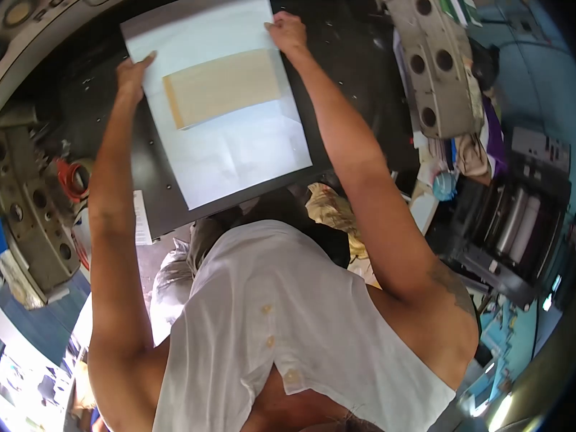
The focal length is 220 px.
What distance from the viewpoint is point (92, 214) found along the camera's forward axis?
0.225 m

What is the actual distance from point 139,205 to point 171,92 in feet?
0.949

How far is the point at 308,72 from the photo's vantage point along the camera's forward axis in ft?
1.078

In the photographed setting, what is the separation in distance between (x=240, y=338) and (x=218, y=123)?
0.428 metres

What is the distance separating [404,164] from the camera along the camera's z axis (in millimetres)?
1085

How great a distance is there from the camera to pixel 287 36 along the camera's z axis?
0.308 meters

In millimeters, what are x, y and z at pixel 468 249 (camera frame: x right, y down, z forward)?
(1400, 262, 1262)

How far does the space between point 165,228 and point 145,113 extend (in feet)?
0.969

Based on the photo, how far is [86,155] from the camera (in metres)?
0.349

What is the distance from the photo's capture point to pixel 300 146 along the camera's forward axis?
51.2 centimetres

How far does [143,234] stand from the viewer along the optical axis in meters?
0.483

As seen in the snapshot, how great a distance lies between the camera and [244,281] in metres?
0.272

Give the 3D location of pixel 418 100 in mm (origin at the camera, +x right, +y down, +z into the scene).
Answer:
(346, -290, 439)

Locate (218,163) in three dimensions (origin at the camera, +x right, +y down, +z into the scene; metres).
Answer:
(-0.157, -0.118, 0.473)

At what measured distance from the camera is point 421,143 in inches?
24.67

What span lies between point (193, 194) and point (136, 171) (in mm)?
158

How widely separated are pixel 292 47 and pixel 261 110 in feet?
0.576
